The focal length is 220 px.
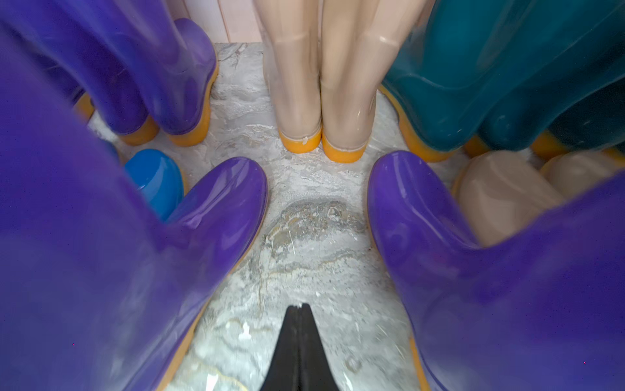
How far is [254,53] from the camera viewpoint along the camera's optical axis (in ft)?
1.373

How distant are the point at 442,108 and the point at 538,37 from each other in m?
0.084

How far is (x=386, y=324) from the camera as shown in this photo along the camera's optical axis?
0.704 feet

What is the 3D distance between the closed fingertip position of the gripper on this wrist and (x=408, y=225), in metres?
0.148

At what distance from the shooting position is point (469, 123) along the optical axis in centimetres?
22.5

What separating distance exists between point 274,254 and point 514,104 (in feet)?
0.934

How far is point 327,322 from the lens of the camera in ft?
0.715

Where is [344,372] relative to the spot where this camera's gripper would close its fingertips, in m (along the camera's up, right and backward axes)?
(-0.103, 0.040, -0.105)

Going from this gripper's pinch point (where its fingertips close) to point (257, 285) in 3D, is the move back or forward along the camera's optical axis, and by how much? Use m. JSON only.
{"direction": "forward", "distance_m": 0.143}

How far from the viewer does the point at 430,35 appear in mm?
239

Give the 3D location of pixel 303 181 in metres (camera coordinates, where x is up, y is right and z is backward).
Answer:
(0.014, 0.004, -0.289)

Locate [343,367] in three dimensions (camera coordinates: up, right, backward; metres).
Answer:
(-0.151, 0.041, -0.202)

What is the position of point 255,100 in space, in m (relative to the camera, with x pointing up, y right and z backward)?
(0.142, -0.074, -0.362)

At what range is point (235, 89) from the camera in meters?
0.377

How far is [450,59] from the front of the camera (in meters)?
0.220

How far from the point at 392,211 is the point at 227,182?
17.2cm

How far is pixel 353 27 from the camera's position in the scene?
6.99 inches

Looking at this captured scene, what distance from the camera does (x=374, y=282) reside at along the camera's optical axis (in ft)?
0.759

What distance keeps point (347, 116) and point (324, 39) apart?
0.238 ft

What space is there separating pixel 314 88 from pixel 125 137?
286 millimetres

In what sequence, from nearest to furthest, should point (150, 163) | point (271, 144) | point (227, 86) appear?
point (150, 163) < point (271, 144) < point (227, 86)

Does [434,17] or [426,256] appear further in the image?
[434,17]

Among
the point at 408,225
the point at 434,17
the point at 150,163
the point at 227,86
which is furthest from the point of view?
the point at 227,86

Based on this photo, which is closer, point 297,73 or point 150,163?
point 297,73

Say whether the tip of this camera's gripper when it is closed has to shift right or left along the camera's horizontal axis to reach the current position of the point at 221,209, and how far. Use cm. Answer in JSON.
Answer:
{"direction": "left", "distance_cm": 7.8}

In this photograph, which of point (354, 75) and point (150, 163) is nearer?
point (354, 75)

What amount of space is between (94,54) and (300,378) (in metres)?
0.330
